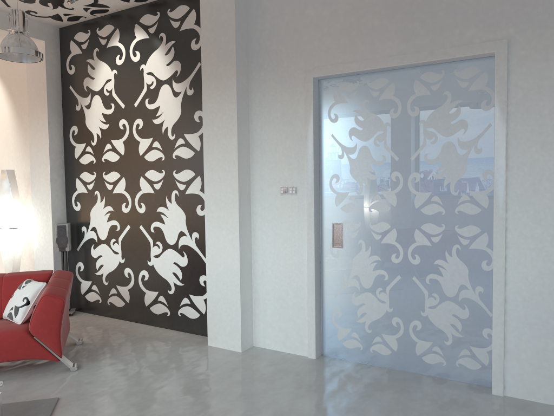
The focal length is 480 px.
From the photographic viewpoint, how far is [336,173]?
13.7ft

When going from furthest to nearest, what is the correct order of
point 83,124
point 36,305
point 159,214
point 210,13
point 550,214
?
point 83,124
point 159,214
point 210,13
point 36,305
point 550,214

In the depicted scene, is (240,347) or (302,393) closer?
(302,393)

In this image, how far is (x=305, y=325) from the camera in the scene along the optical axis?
4.33m

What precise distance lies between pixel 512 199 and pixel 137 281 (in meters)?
3.93

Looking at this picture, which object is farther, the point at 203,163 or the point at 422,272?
the point at 203,163

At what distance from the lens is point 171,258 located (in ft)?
16.8

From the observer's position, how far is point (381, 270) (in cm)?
403

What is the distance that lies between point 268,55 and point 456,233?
2.26 m

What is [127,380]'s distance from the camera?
3.87 m

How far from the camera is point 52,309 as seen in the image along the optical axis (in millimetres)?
3975

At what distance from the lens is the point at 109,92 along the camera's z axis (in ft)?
18.0

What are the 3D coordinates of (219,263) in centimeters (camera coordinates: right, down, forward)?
(-54, 52, 454)

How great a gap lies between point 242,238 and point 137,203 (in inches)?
61.8

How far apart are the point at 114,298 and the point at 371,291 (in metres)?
3.14

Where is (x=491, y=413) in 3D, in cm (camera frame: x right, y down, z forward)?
(145, 138, 324)

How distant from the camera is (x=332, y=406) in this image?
3.37 meters

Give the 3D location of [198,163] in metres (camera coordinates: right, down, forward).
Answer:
(-0.80, -0.45, 4.87)

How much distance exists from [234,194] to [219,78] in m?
1.08

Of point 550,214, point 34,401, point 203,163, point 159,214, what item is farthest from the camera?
point 159,214

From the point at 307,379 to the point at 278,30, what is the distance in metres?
3.01

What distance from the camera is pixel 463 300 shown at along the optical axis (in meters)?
3.70

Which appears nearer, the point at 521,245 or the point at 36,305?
the point at 521,245
